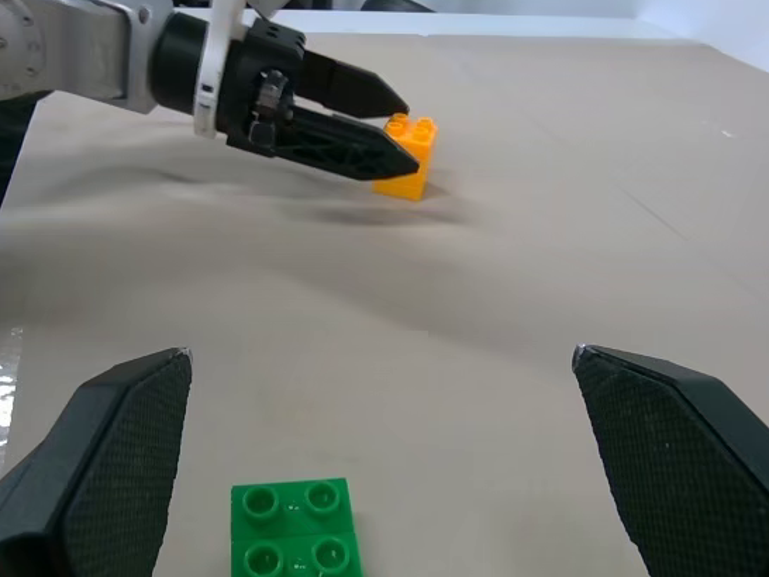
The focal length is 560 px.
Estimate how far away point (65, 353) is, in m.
0.23
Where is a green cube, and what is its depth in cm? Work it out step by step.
Pixel: (296, 560)
Opposite edges: (231, 561), (361, 561)
Apparent span = 361 - 231 = 130 px
Actual span ≈ 3.2 cm
Depth = focal length * actual span / apparent span = 560 * 3.2 / 130 = 13.8 cm
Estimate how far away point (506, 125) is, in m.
0.44
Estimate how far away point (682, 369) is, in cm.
8.1
